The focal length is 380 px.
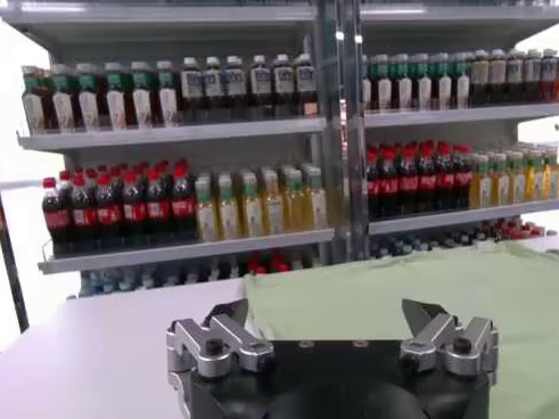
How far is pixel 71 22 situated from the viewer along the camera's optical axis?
1.11 metres

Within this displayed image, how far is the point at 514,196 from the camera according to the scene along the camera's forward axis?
52.58 inches

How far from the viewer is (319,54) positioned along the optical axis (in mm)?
1176

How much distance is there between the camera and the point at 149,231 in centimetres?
118.0

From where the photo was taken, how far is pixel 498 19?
4.227 feet

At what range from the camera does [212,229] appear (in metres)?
1.19

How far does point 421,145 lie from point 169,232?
1012 mm

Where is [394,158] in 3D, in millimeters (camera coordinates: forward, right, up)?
(1276, 398, 174)

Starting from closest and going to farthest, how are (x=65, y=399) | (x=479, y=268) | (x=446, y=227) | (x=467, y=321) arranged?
(x=65, y=399) → (x=467, y=321) → (x=479, y=268) → (x=446, y=227)

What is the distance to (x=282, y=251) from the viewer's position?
1385 millimetres

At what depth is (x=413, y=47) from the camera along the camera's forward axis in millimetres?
1535

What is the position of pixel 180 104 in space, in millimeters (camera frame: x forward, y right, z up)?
(1175, -301, 322)

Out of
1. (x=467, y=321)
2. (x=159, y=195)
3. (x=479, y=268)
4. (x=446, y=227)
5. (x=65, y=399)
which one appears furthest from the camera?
(x=446, y=227)

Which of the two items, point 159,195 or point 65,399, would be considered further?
point 159,195

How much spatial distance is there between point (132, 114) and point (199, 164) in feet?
1.17

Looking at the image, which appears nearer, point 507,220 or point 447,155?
point 447,155

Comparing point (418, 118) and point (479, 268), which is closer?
point (479, 268)

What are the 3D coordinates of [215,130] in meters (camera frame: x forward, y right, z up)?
(1.148, -0.189, 0.237)

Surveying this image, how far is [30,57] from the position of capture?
5.111ft

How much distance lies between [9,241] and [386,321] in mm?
1019

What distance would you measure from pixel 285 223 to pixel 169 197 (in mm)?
370

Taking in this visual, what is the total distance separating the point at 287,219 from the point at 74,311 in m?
0.73

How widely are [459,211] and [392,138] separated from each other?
43.9 cm
